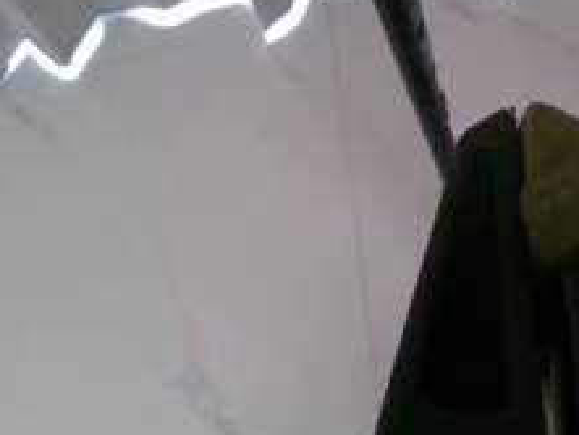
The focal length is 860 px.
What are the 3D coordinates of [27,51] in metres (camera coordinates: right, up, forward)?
(-0.461, 0.303, 1.620)

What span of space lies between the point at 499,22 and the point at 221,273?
0.61 metres

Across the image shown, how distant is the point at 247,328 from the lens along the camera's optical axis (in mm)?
1293

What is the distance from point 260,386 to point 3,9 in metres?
0.76

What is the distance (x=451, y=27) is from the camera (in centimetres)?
140.2

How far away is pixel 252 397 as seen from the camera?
4.094 ft

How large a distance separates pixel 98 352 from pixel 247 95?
0.47 m

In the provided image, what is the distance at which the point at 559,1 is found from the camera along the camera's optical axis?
135.9 cm

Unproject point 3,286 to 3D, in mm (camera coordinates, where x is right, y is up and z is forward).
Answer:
(-443, -106, 1462)

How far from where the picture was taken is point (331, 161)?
1.37m

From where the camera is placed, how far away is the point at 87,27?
5.217 ft

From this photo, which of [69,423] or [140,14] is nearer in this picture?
[69,423]

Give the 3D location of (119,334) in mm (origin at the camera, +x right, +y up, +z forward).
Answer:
(-247, -172, 1358)

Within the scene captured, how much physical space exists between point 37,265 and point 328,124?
51.6 cm

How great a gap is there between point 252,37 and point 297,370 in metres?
0.61

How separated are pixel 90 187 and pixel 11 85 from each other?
11.73 inches

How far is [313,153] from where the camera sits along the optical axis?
4.537ft

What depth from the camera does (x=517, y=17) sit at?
1.37 metres

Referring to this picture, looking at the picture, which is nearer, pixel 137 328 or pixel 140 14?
pixel 137 328

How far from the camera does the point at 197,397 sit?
50.25 inches
